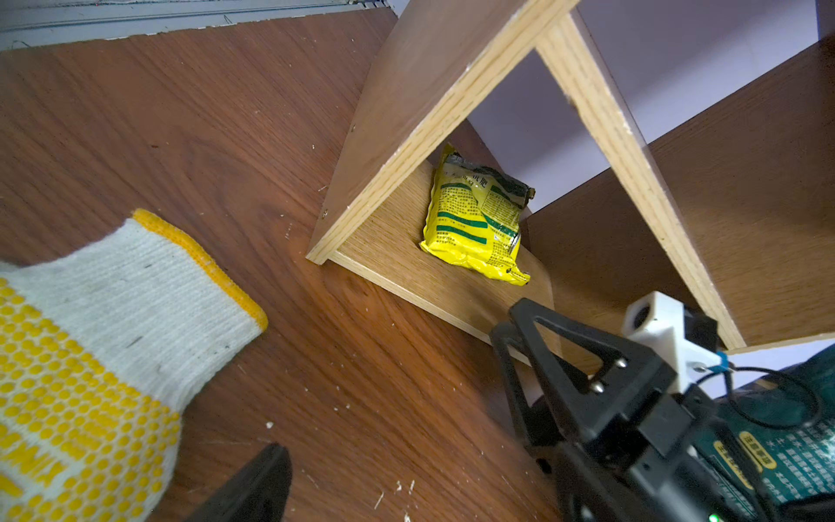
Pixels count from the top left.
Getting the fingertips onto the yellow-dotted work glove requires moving 0.129 m left, 0.014 m up and 0.029 m forward.
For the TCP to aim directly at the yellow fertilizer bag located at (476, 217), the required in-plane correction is 0.055 m right and 0.011 m up.
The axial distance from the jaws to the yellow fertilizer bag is 0.197 m.
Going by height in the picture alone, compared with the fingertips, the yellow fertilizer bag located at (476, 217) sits higher.
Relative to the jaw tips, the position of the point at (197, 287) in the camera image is higher.
